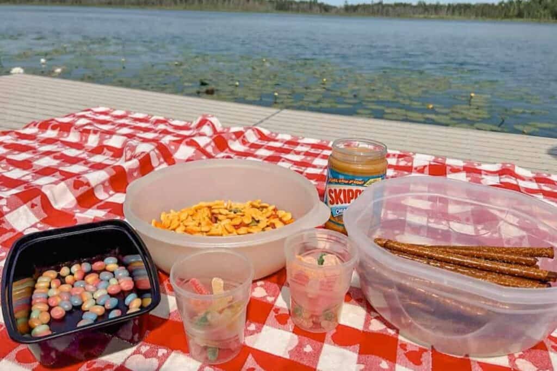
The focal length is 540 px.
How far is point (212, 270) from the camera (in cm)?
55.5
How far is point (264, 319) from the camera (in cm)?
57.6
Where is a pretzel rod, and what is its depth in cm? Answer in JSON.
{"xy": [490, 250], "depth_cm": 56.9}
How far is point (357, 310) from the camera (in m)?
0.591
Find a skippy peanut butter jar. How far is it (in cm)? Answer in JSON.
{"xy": [351, 175], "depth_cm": 62.9}
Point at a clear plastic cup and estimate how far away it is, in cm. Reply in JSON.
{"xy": [210, 307], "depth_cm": 49.5}
